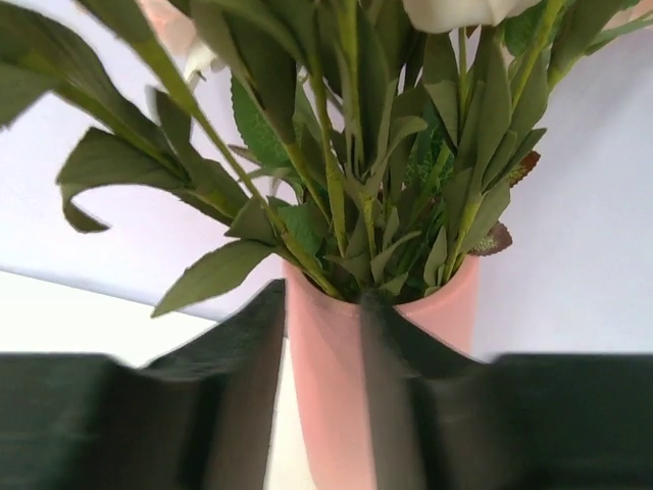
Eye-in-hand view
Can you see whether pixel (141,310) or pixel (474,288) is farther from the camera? Depth comparison of pixel (141,310) and pixel (474,288): the farther is pixel (141,310).
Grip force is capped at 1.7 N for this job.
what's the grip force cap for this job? 1.7 N
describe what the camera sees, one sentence A pink vase holding leafy green stems with pale blossoms at the top, against a pale wall, with dark gripper fingers in the foreground.
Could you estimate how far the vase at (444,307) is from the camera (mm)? The vase at (444,307) is at a depth of 155 mm.
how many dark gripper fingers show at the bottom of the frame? Two fingers
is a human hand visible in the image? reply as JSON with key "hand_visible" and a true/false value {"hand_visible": false}
